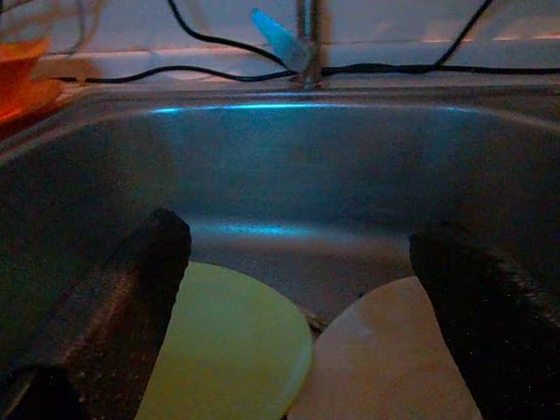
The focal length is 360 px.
How far from the camera would you say pixel (332, 49) is?
=> 421 mm
I'm wondering how far pixel (454, 325) is from pixel (317, 247).
=> 348 mm
How far away does pixel (317, 247) sit from the point where this was shot?
=> 430 mm
So is pixel (476, 386) further from the camera than 40 mm, would you say? True or false?
=> True
I want to know how far pixel (299, 168) is from pixel (331, 91).
=> 90 mm
Pixel (299, 168) or pixel (454, 325), which one's closer?
=> Pixel (454, 325)
